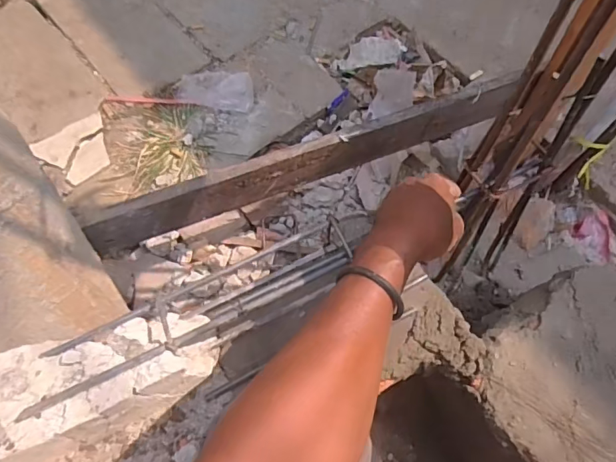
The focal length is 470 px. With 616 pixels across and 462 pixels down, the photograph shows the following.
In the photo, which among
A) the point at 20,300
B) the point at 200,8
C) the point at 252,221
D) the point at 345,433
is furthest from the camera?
the point at 200,8

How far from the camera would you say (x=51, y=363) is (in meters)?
0.412

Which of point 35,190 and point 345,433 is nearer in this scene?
point 345,433

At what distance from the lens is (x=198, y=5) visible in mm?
985

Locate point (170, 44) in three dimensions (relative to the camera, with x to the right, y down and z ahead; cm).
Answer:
(-26.6, -36.2, 94.7)

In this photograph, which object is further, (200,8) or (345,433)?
(200,8)

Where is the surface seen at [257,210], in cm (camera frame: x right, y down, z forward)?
(-8.4, -3.5, 80.8)

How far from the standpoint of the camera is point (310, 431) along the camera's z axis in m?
0.281

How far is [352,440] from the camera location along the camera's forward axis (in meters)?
0.300

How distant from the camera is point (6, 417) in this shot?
1.255 feet

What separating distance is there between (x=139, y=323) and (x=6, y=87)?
0.684 metres

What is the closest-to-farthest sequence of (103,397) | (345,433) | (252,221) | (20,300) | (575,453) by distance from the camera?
(345,433), (103,397), (575,453), (20,300), (252,221)

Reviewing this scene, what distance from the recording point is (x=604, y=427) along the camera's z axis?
46.8cm

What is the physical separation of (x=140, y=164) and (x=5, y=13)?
0.465 m

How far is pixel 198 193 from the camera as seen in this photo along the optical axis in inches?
23.71

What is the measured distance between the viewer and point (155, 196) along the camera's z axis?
1.922 feet

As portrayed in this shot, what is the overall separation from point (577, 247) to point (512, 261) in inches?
5.37

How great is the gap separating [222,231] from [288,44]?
41.7 cm

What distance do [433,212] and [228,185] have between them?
0.975ft

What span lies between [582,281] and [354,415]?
0.371m

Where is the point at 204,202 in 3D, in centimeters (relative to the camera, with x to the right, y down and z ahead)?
(-13.3, -3.7, 62.5)

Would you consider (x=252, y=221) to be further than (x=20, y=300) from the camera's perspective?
Yes

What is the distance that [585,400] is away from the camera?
0.479 m
